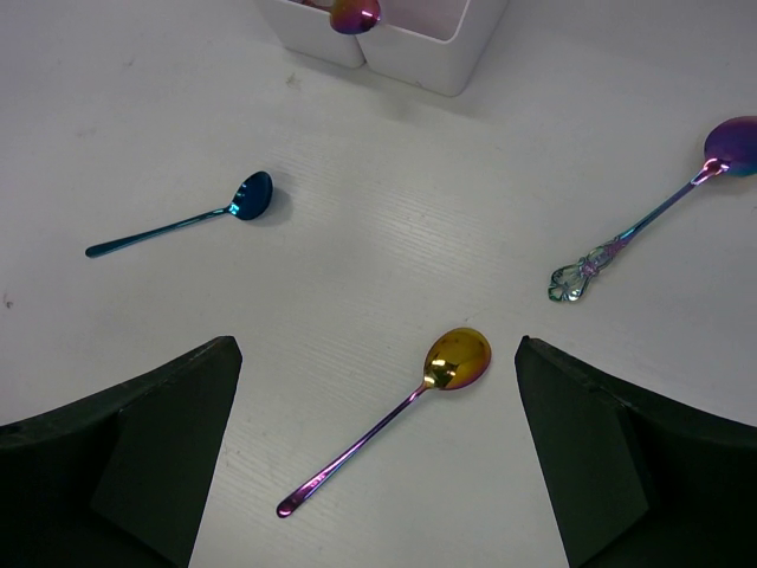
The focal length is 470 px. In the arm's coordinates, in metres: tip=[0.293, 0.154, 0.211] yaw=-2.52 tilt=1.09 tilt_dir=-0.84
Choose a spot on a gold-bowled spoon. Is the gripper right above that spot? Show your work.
Gold-bowled spoon: at (402, 408)
Going straight down, the gripper lands at: (437, 370)
Gap right in the image: about -0.027 m
Gap up in the image: about -0.027 m
Image right, in the arm's axes = (cos(yaw), sin(yaw)) = (cos(-2.52), sin(-2.52)) = (-0.813, -0.582)
Image up, in the arm's axes = (-sin(yaw), cos(yaw)) = (0.582, -0.813)
Move = gap right * image right + gap up * image up = -0.027 * (-0.813, -0.582) + (-0.027) * (0.582, -0.813) = (0.006, 0.038) m
Target = tip + move = (0.293, 0.154) + (0.006, 0.038) = (0.299, 0.192) m
Length of the move = sqrt(0.006^2 + 0.038^2) = 0.038 m
Lined up (within 0.02 m)? 0.038 >= 0.02, so no
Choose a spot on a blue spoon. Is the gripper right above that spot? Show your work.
Blue spoon: at (189, 219)
Going straight down, the gripper lands at: (437, 370)
Gap right in the image: about -0.223 m
Gap up in the image: about 0.139 m
Image right, in the arm's axes = (cos(yaw), sin(yaw)) = (cos(-2.52), sin(-2.52)) = (-0.813, -0.582)
Image up, in the arm's axes = (-sin(yaw), cos(yaw)) = (0.582, -0.813)
Move = gap right * image right + gap up * image up = -0.223 * (-0.813, -0.582) + 0.139 * (0.582, -0.813) = (0.262, 0.017) m
Target = tip + move = (0.293, 0.154) + (0.262, 0.017) = (0.555, 0.171) m
Length of the move = sqrt(0.262^2 + 0.017^2) = 0.263 m
Lined up (within 0.02 m)? 0.263 >= 0.02, so no
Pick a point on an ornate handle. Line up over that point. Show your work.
Ornate handle: at (645, 219)
Going straight down, the gripper lands at: (437, 370)
Gap right in the image: about 0.150 m
Gap up in the image: about 0.102 m
Image right, in the arm's axes = (cos(yaw), sin(yaw)) = (cos(-2.52), sin(-2.52)) = (-0.813, -0.582)
Image up, in the arm's axes = (-sin(yaw), cos(yaw)) = (0.582, -0.813)
Move = gap right * image right + gap up * image up = 0.150 * (-0.813, -0.582) + 0.102 * (0.582, -0.813) = (-0.063, -0.170) m
Target = tip + move = (0.293, 0.154) + (-0.063, -0.170) = (0.230, -0.016) m
Length of the move = sqrt((-0.063)^2 + (-0.170)^2) = 0.181 m
Lined up before the move (within 0.02 m)? 0.181 >= 0.02, so no
